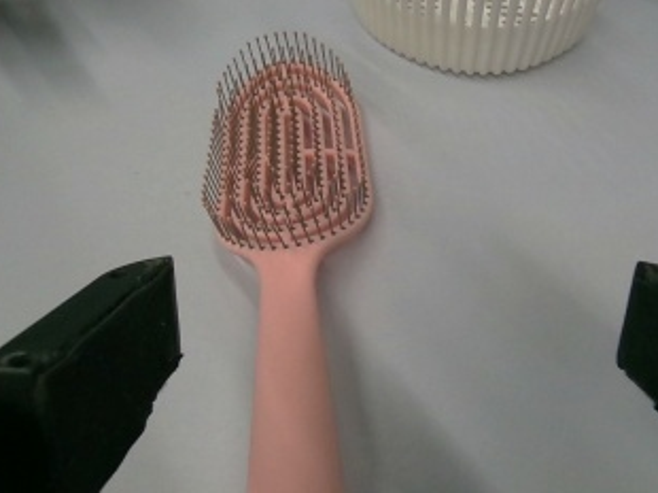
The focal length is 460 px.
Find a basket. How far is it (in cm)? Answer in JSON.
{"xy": [476, 20], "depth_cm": 22.1}
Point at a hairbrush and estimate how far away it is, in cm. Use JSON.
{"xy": [289, 164], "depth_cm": 21.2}
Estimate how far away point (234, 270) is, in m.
0.20
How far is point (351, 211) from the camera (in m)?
0.19
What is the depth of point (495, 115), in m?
0.23
